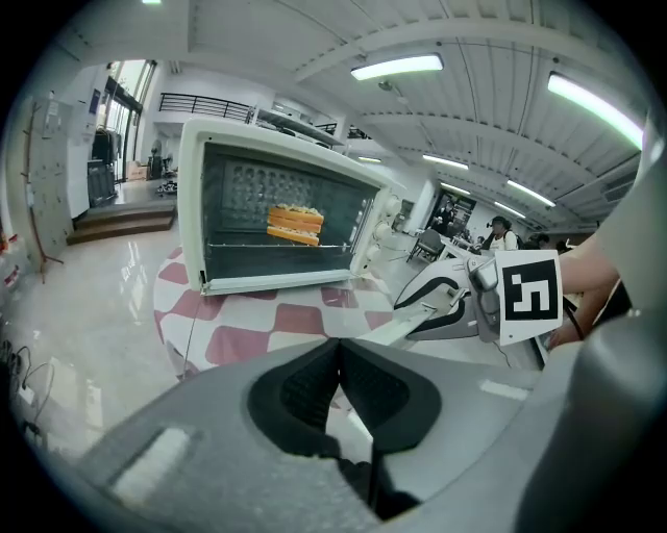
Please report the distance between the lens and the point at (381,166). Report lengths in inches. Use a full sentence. The point at (381,166) has a depth from the camera of 184.7in.
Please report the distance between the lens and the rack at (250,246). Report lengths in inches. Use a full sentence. The rack at (250,246) has a depth from the camera of 10.0in.
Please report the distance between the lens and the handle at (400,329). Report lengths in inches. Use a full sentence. The handle at (400,329) has a depth from the camera of 7.2in.
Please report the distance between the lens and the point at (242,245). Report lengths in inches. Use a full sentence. The point at (242,245) has a depth from the camera of 9.6in.
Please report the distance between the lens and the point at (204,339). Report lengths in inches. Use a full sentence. The point at (204,339) has a depth from the camera of 6.7in.
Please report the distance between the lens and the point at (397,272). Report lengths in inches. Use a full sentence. The point at (397,272) has a depth from the camera of 95.7in.
